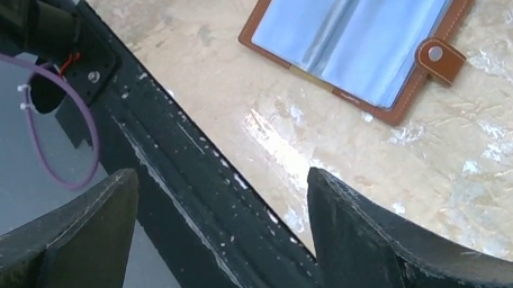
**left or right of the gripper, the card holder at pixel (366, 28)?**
right

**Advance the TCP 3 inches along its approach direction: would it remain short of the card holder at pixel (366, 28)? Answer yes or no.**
yes

